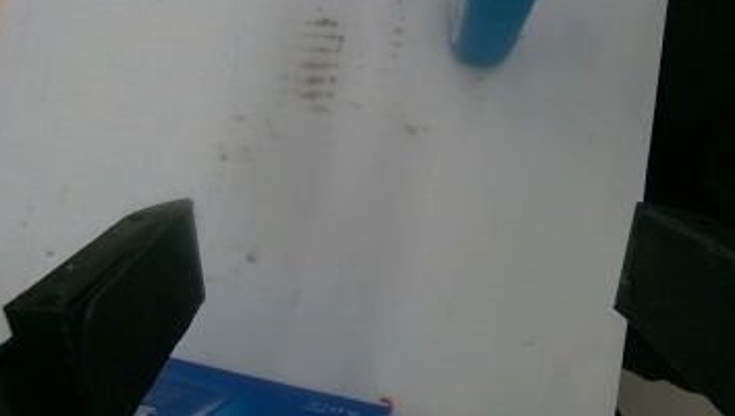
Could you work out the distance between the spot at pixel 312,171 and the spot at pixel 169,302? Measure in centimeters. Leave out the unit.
24.4
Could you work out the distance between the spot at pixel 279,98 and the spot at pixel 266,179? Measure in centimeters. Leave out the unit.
6.1
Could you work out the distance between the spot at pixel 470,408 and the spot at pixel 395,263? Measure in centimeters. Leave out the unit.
10.7
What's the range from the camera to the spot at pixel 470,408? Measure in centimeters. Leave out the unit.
29.8
